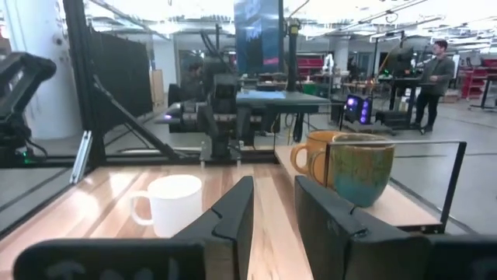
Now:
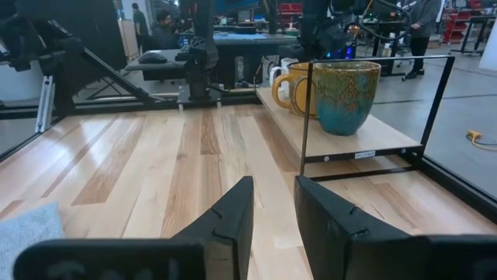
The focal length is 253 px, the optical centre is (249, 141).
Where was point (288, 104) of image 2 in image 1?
[305, 171]
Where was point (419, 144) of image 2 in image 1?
[439, 222]
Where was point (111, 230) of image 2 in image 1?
out of view
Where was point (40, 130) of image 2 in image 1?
[74, 181]
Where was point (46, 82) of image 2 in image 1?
[86, 137]
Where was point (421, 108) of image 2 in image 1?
[441, 164]
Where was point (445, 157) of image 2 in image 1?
[474, 219]
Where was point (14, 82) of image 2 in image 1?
[51, 122]
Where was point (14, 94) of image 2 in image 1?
[48, 133]
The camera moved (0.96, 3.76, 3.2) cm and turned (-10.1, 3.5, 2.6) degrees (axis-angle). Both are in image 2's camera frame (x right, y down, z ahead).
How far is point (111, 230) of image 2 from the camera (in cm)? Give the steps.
Match in image 1: out of view, so can't triangulate
Depth by eye ≈ 30.7 cm
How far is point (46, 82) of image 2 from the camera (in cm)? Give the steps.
Match in image 1: (86, 137)
Lens distortion: small
Corrected for the turn = (86, 137) rotated by (10.1, -3.5, -2.6) degrees = (59, 99)
Parallax in y = 99 - 82 = 17 px
Pixels from centre = 99 - 141 = -42 px
Depth = (focal length * move down - pixels from centre * move ahead) / parallax = (253 * 3.76 - (-42) * 3.2) / 17 = (951.28 - (-134.4)) / 17 = 1085.68 / 17 = 63.9 cm
